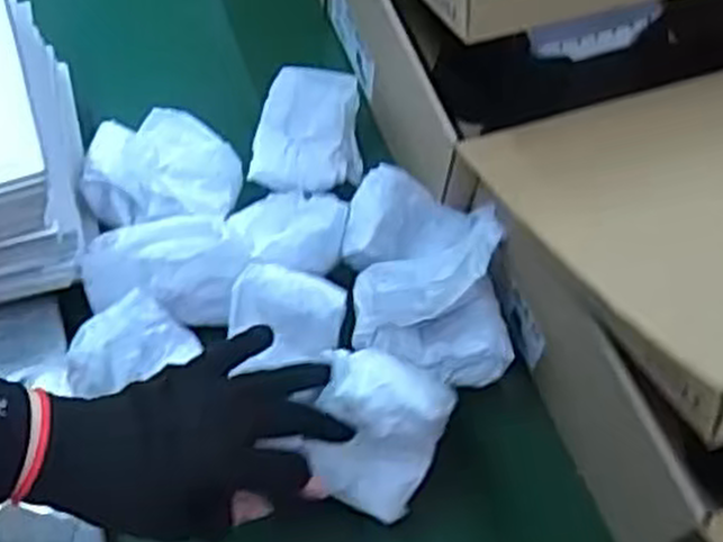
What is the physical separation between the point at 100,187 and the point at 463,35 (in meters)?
0.277

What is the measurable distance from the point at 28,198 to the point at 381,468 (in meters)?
0.265

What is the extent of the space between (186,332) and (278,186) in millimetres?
128

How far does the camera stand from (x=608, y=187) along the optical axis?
536 mm

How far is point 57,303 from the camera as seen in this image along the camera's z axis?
611 mm

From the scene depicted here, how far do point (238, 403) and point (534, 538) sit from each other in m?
0.236

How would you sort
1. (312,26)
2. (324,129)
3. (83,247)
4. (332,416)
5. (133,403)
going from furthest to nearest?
(312,26)
(324,129)
(83,247)
(332,416)
(133,403)

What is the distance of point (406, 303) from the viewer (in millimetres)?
561

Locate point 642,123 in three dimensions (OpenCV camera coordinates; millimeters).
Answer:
(175, -94, 579)

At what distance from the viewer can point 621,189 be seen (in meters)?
0.536

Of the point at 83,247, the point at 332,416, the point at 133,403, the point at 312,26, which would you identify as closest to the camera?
the point at 133,403

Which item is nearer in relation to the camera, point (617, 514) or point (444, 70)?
point (617, 514)

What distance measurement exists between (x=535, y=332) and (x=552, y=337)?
11 mm

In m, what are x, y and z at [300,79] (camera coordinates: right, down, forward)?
(-0.047, -0.149, 0.687)

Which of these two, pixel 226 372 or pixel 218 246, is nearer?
pixel 226 372

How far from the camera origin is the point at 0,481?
43.2 centimetres

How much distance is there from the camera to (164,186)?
620 mm

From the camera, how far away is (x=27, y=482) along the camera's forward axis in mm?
436

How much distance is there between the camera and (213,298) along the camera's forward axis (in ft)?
1.983

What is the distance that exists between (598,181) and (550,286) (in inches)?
3.10

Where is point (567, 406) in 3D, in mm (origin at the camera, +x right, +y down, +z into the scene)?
(133, 87, 612)

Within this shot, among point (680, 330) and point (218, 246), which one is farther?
point (218, 246)

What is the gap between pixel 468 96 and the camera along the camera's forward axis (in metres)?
0.767
